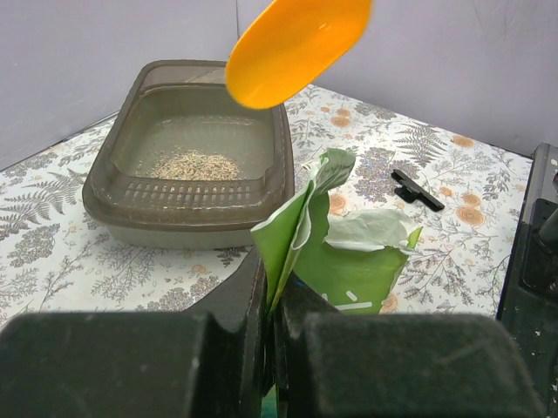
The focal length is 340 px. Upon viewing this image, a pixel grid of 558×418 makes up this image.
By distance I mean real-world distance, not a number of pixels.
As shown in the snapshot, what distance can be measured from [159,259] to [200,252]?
0.051 m

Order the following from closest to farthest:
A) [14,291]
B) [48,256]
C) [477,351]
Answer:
1. [477,351]
2. [14,291]
3. [48,256]

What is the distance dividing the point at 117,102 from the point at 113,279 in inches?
17.36

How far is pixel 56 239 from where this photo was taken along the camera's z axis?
445 millimetres

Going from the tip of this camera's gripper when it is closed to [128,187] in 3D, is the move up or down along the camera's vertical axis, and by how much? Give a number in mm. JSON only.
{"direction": "up", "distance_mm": 47}

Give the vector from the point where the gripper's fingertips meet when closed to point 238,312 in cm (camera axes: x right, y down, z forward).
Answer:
(-0.6, 0.5, -7.0)

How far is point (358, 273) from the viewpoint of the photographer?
0.688ft

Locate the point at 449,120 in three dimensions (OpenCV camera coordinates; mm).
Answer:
(377, -195, 721)

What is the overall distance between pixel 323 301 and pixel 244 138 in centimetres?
56.2

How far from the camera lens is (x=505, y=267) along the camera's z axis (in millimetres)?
446

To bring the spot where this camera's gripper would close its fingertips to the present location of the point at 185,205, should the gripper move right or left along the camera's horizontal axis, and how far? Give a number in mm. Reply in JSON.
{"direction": "left", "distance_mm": 97}

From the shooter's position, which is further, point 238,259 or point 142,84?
point 142,84

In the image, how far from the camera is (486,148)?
0.647 meters

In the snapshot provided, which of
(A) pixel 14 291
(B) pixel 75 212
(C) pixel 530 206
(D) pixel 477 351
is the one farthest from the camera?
(C) pixel 530 206

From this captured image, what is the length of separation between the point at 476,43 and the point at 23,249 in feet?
2.630

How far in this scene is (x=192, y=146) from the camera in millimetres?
597

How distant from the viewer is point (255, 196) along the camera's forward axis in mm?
406

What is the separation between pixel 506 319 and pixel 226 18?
0.855m

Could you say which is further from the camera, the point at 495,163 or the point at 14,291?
the point at 495,163

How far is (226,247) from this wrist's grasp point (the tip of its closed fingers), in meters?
0.297

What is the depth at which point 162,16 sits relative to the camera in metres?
0.698

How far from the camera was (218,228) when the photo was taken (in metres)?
0.387

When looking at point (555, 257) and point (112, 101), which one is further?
point (112, 101)

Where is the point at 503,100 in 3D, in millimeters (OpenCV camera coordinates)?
(444, -214, 648)

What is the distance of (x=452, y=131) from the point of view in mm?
728

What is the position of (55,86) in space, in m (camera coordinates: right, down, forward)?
(-0.375, -0.217, 0.584)

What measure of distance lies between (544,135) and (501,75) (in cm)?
14.4
